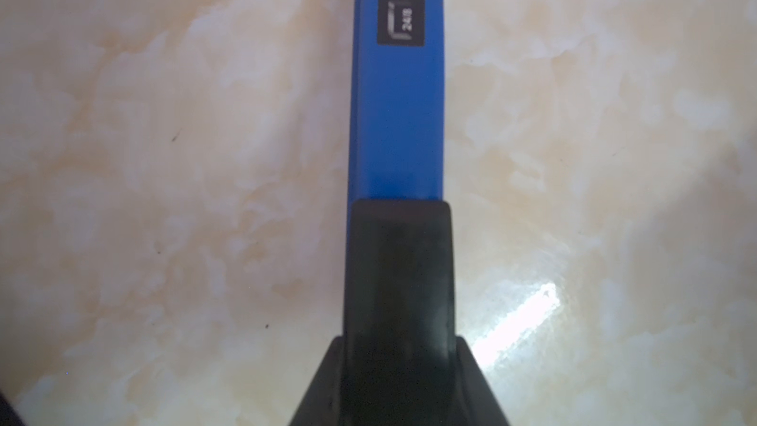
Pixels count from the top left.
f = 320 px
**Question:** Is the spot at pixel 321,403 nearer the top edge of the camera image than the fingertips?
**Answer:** No.

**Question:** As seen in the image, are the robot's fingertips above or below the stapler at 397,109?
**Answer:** The robot's fingertips appear below the stapler at 397,109 in the image.

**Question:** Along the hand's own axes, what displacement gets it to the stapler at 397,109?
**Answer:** Head 0.1 centimeters to the right, 6.4 centimeters up and 2.0 centimeters forward.

